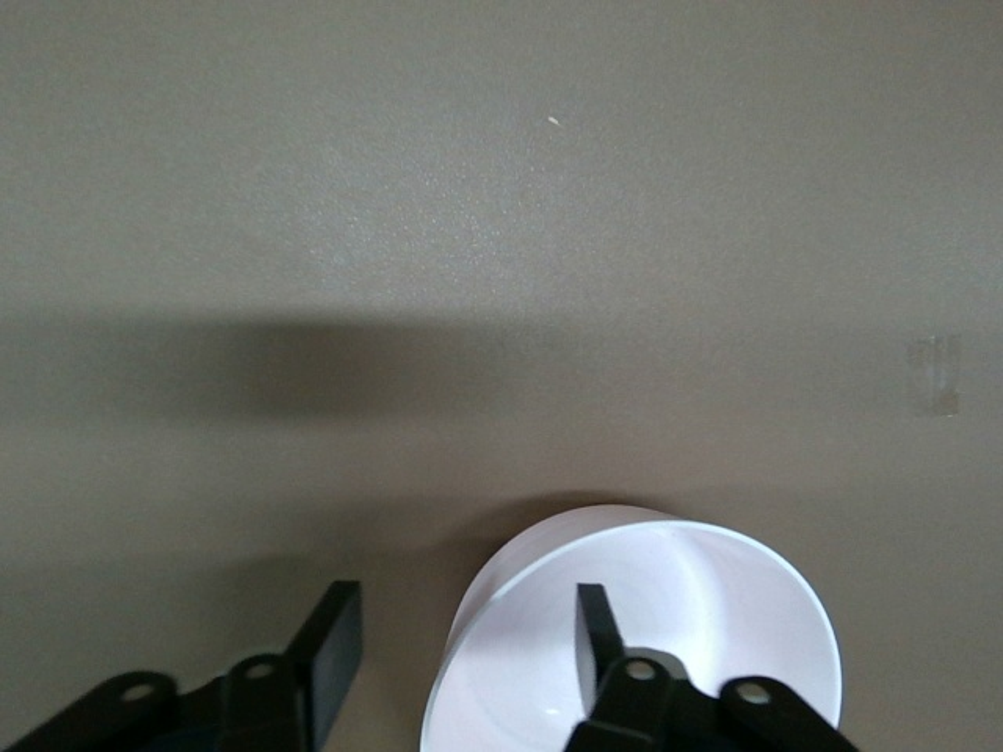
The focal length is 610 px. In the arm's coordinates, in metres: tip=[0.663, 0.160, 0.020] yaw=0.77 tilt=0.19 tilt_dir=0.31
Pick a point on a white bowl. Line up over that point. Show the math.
White bowl: at (698, 591)
Going straight down, the gripper lands at: (468, 612)
Gap right in the picture ≈ 0.081 m
Gap up in the picture ≈ -0.019 m, ignoring height (the point only appears above the landing spot because of the viewpoint)
Picture right, in the arm's axes = (cos(yaw), sin(yaw)) = (cos(0.77), sin(0.77)) = (0.718, 0.696)
Picture up, in the arm's axes = (-sin(yaw), cos(yaw)) = (-0.696, 0.718)
Move = gap right · picture right + gap up · picture up = 0.081 · (0.718, 0.696) + (-0.019) · (-0.696, 0.718) = (0.071, 0.043) m
New position = tip + move = (0.663, 0.160) + (0.071, 0.043) = (0.734, 0.203) m
Distance to move = √(0.071² + 0.043²) = 0.083 m
Already lined up (within 0.02 m)? 0.083 ≥ 0.02, so no
